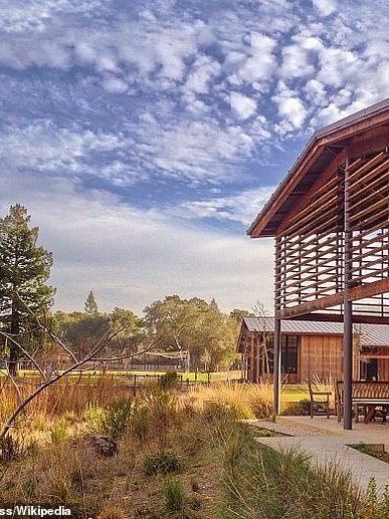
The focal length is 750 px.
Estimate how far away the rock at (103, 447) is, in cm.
987.5
